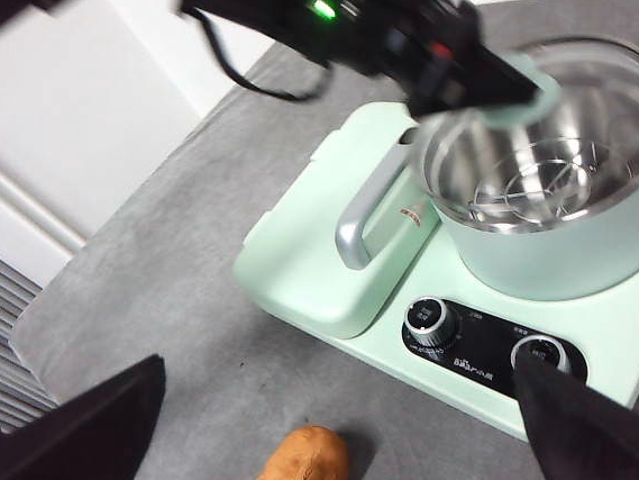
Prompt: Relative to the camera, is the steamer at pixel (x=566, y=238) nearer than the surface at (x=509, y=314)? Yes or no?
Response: Yes

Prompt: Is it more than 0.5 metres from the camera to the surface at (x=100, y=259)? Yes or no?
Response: Yes

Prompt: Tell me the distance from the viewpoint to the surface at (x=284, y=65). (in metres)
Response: ~0.967 metres

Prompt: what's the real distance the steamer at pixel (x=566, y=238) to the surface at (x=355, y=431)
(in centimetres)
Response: ~23.6 centimetres

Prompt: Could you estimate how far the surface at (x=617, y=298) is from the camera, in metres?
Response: ~0.328 metres

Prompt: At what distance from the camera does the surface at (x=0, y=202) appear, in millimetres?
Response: ~1406 millimetres

